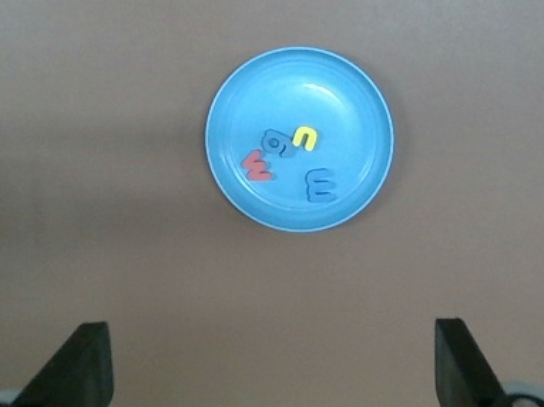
Query: Work out whether, in its camera frame, the gripper shifts up or down to point straight at the blue plate seen at <363, 101>.
Result: up
Query: Is the blue plate seen at <363, 101> right of the gripper or left of it?
Result: right
